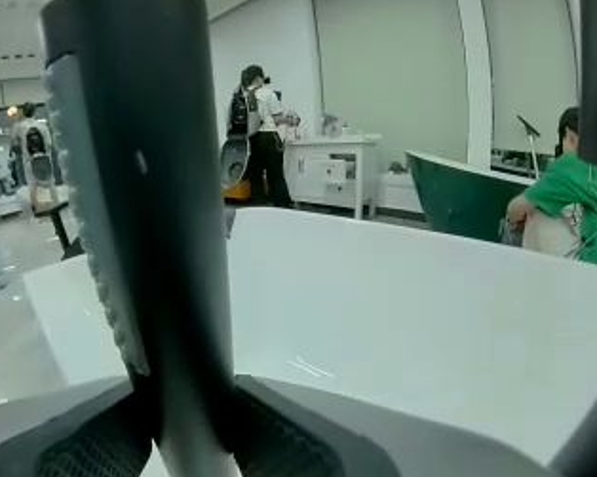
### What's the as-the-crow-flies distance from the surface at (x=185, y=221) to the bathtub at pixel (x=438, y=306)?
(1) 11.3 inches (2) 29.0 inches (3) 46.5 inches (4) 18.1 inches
(2) 29.0 inches

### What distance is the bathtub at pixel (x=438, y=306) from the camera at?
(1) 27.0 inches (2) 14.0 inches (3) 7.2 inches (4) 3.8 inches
(1) 27.0 inches

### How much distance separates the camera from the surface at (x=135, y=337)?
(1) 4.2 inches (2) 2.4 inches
(2) 2.4 inches

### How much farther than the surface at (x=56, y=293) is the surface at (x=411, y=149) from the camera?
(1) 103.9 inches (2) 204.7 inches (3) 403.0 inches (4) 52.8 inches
(1) 103.9 inches

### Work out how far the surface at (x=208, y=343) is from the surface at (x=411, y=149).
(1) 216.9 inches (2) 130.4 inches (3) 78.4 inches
(2) 130.4 inches

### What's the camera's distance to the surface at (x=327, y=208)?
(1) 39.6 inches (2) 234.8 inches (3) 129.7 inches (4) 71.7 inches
(3) 129.7 inches

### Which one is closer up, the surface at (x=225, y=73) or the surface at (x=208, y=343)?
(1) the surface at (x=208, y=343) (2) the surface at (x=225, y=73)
(1) the surface at (x=208, y=343)

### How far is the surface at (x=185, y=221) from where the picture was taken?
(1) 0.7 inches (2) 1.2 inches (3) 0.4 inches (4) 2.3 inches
(4) 2.3 inches

